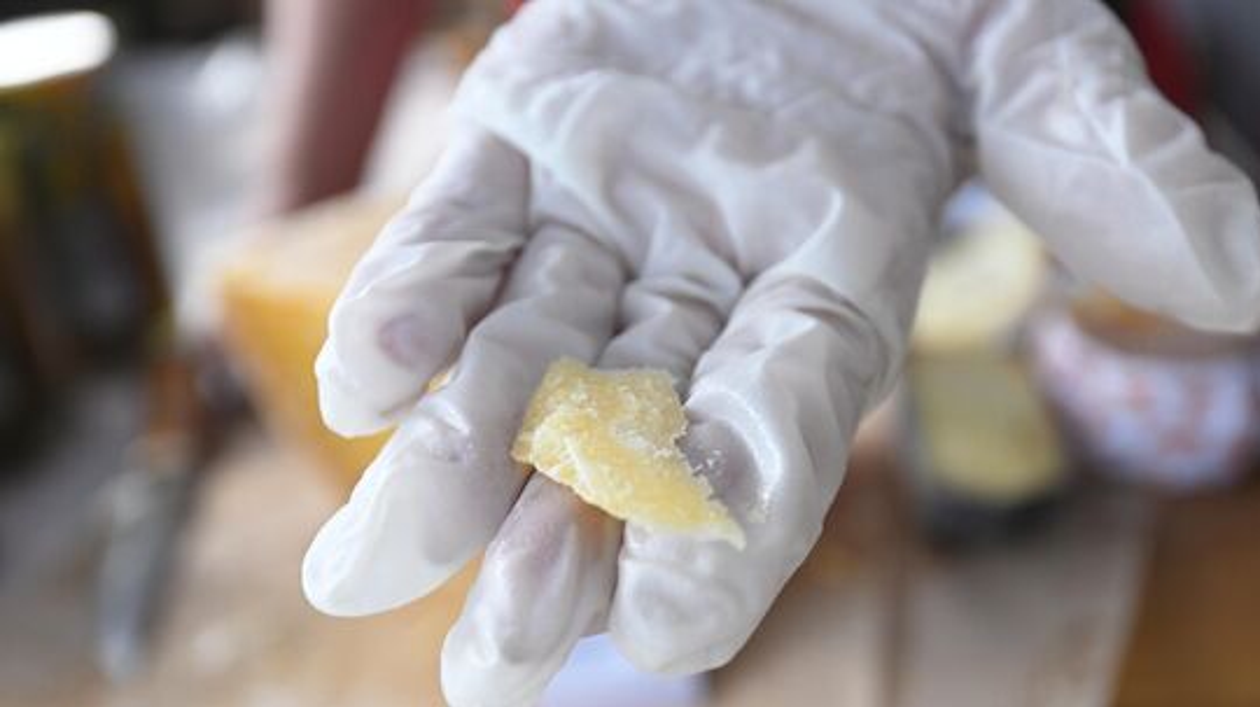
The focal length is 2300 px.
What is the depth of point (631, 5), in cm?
69.7
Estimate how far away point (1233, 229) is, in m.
0.62
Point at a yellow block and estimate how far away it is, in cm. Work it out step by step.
Position in the image: (297, 320)
Edges: (297, 215), (297, 444)
Size in the image = 444 - 215 = 229 px
Actual size ≈ 9.6 cm
Depth = focal length * actual size / size in the image = 2300 * 9.6 / 229 = 96.4 cm
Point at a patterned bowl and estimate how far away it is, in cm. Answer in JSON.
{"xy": [1172, 390], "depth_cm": 103.8}
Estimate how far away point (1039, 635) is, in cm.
98.5
